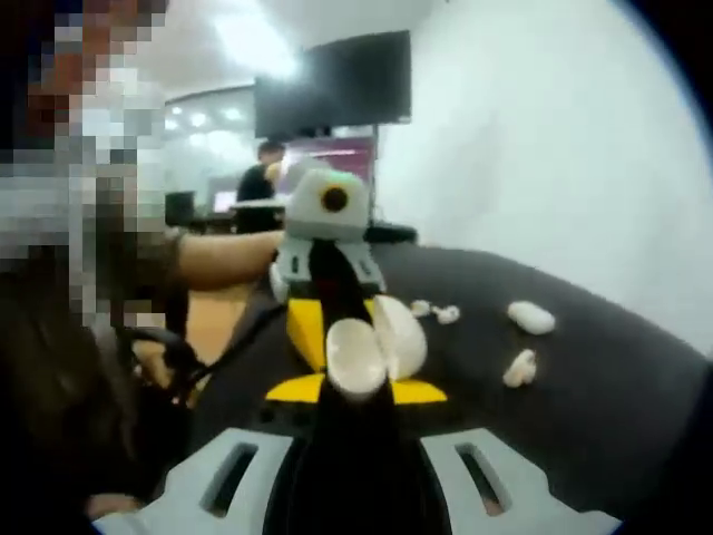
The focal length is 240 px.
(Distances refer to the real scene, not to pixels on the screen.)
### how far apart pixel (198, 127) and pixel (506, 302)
310.5 cm

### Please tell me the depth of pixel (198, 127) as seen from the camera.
191.4 cm

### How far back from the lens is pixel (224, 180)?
212.4 cm

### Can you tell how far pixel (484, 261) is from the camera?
58.9 cm

